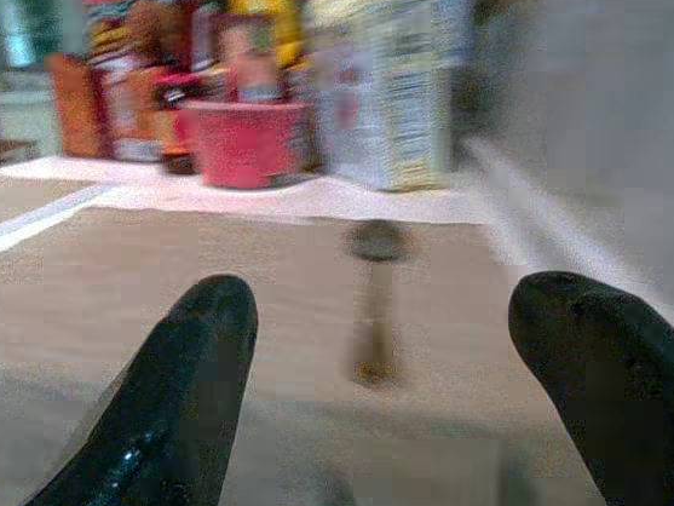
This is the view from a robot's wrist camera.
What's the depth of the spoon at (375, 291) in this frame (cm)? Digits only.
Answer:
26
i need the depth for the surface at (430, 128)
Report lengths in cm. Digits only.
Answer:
50
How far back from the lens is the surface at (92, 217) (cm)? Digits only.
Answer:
40
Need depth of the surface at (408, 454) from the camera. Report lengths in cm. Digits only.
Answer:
19
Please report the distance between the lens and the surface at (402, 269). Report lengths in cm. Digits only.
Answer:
29
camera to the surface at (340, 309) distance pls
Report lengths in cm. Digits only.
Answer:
24
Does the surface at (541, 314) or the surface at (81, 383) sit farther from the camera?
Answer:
surface at (81, 383)
